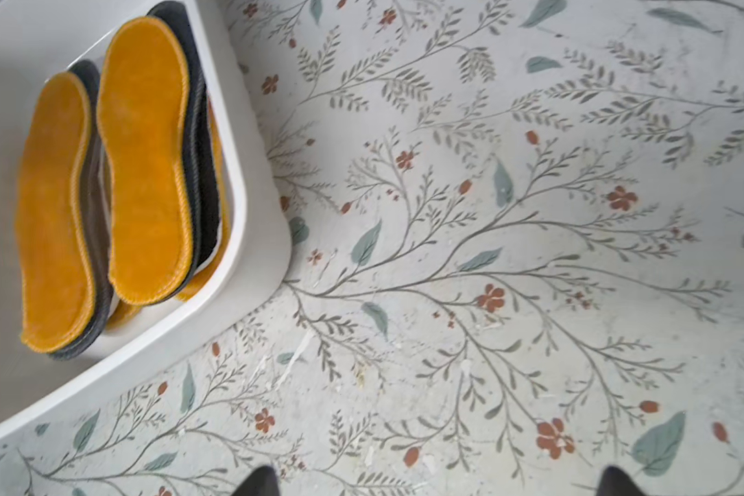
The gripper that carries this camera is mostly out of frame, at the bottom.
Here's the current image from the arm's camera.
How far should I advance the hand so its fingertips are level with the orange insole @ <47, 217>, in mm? 249 millimetres.
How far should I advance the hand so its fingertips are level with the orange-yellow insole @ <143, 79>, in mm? 305 millimetres.
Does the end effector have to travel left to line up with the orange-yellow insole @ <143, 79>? Yes.
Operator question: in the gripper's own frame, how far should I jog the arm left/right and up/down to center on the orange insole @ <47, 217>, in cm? Left 29.7 centimetres; down 5.8 centimetres.
